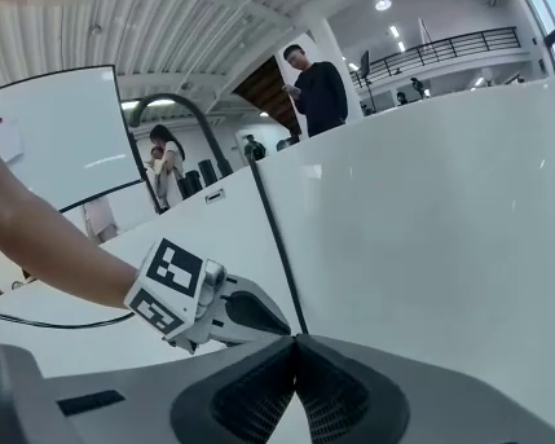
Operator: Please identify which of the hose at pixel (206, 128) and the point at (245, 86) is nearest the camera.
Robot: The hose at pixel (206, 128), I think.
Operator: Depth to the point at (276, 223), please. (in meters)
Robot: It's 0.425 m away.
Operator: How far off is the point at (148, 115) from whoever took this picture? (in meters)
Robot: About 3.707 m.
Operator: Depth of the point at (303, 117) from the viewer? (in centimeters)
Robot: Depth: 305.4 cm.
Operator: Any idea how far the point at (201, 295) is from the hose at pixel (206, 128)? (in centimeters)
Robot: Somewhere around 49.2 cm.
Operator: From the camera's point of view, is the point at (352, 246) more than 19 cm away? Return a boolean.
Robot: True
